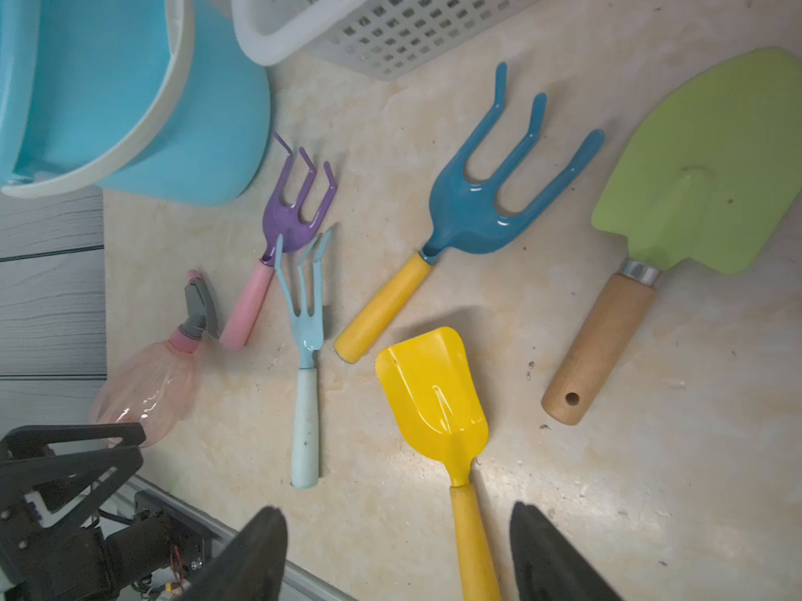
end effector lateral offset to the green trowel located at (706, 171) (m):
right: 0.145
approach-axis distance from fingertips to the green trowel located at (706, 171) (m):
0.111
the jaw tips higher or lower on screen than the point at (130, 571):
higher
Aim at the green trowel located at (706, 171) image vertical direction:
up
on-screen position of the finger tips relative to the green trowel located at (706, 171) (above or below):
below
